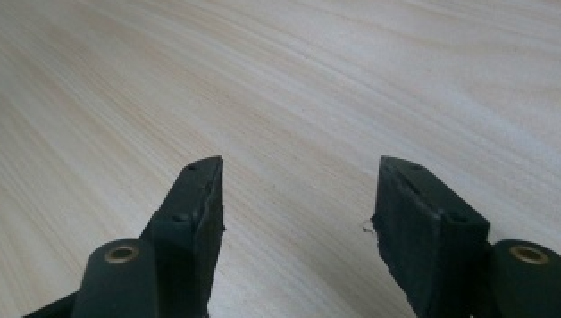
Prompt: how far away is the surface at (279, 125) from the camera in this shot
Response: ~17.7 centimeters

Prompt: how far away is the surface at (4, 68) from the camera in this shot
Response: ~25.5 centimeters

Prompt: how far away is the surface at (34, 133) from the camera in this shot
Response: ~22.2 centimeters

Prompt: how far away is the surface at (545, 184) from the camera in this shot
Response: ~13.8 centimeters

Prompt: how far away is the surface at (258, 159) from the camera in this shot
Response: ~17.3 centimeters

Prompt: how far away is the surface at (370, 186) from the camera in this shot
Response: ~15.5 centimeters

